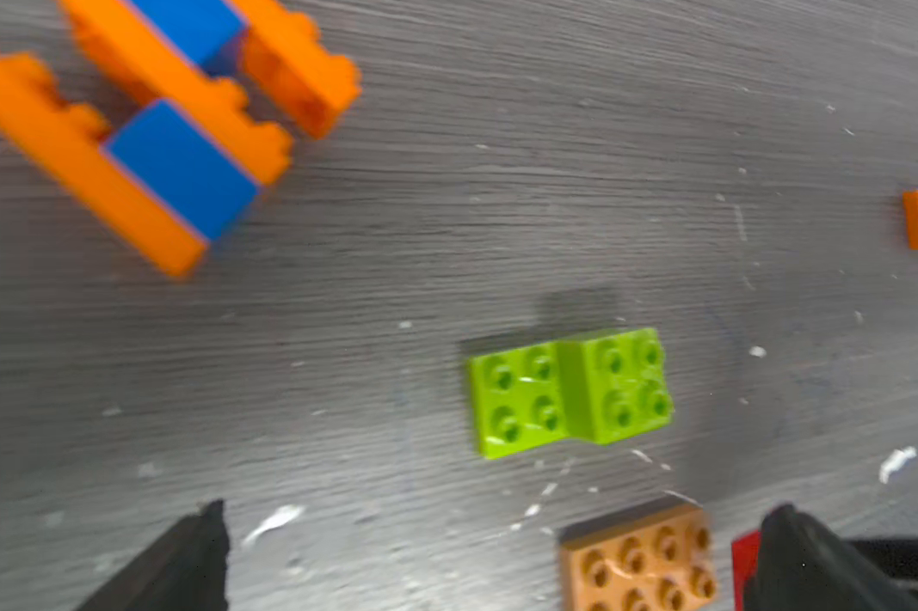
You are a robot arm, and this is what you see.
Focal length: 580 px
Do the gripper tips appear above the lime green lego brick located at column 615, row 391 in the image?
No.
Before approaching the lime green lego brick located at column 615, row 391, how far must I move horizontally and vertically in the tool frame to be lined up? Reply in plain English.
The in-plane displacement from the gripper axis to the lime green lego brick located at column 615, row 391 amounts to 1.8 inches right and 1.8 inches down.
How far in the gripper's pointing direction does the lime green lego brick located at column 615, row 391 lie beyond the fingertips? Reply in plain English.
Still 3.4 inches.
